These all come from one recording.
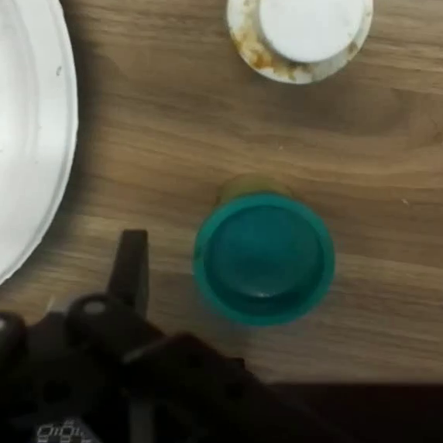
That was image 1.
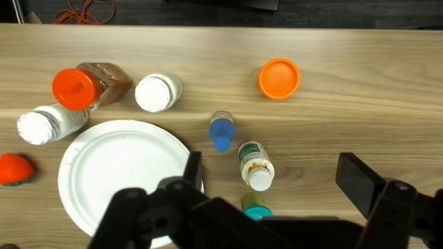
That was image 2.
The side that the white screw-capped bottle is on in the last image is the left.
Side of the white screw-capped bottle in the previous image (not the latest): right.
